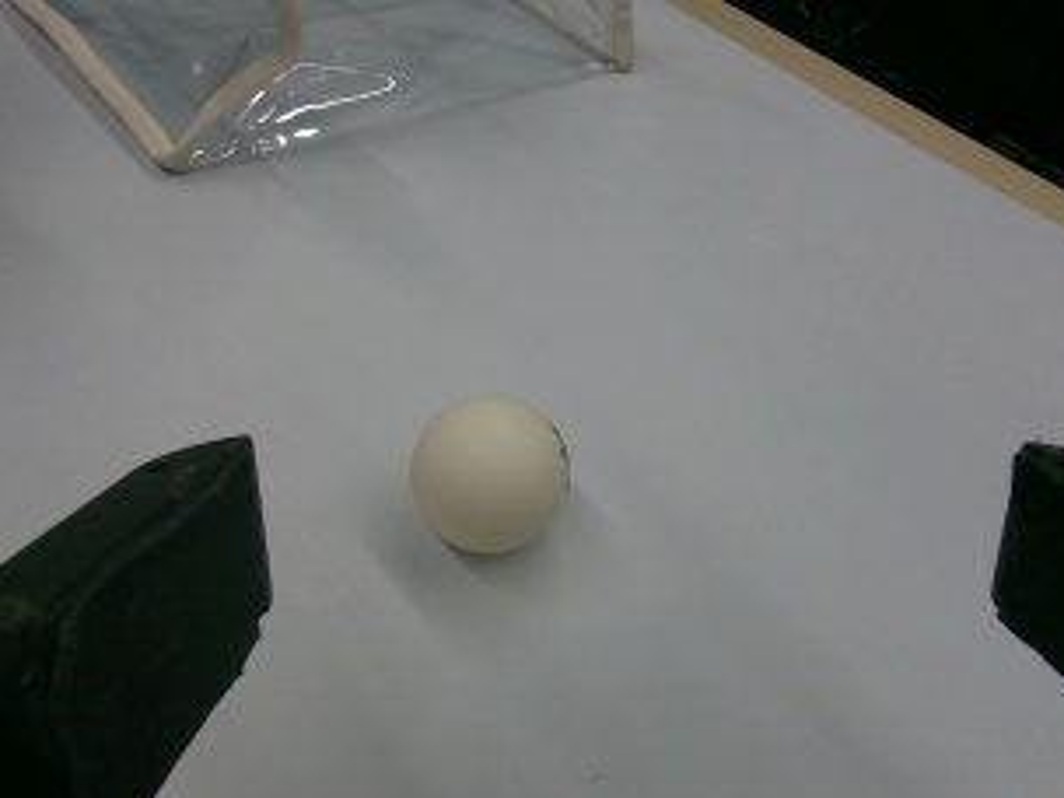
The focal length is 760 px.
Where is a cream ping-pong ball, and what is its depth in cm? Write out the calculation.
Location: (491, 474)
Endpoints: (411, 474), (568, 474)
Apparent size = 568 - 411 = 157 px
Actual size ≈ 3.8 cm
Distance from the camera = focal length · actual size / apparent size = 760 · 3.8 / 157 = 18.4 cm
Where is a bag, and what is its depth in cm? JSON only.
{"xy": [236, 78], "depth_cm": 28.0}
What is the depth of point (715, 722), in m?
0.18
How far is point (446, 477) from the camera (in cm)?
17.9
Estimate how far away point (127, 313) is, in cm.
23.6
